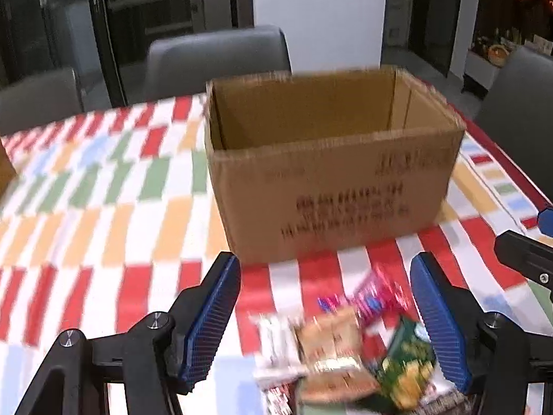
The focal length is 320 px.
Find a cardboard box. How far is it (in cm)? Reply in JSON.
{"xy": [339, 160], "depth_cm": 25.8}
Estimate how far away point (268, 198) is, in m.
0.27
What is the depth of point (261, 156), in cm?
23.6
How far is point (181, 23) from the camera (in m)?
2.80
